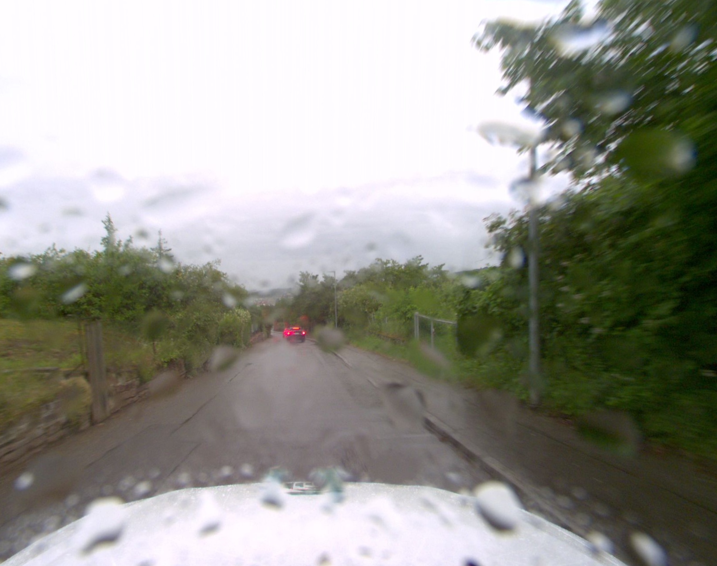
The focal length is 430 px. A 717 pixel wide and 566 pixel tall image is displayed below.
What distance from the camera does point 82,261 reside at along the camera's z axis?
12082mm

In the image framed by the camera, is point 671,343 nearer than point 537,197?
Yes

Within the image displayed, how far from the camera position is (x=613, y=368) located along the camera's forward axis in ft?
19.1

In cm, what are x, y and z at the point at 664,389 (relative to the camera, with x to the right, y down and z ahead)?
(320, 115, 503)

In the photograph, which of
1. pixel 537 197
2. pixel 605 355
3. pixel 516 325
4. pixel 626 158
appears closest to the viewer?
pixel 626 158

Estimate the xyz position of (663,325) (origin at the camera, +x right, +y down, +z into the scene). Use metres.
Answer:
(3.16, 0.47, 5.06)

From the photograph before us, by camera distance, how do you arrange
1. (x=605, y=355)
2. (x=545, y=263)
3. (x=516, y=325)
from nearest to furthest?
(x=605, y=355) → (x=545, y=263) → (x=516, y=325)

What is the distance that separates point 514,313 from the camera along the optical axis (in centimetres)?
813

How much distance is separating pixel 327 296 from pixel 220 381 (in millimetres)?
44080

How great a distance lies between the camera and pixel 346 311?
3230cm

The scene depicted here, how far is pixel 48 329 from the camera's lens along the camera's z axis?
1033 cm

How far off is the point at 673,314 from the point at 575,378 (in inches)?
44.4

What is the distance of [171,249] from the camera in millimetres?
33043

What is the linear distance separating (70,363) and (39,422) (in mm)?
2686

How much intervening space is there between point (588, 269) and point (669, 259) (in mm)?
983

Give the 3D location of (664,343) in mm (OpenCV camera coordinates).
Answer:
(3296, 690, 5233)

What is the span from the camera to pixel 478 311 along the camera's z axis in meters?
10.2

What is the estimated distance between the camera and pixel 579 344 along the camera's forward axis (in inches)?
252

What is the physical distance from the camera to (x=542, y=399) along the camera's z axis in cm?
693

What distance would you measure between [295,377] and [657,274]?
29.3 ft

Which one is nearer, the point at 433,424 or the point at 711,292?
the point at 711,292

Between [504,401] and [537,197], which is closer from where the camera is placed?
[537,197]

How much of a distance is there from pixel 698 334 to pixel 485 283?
5.69 meters
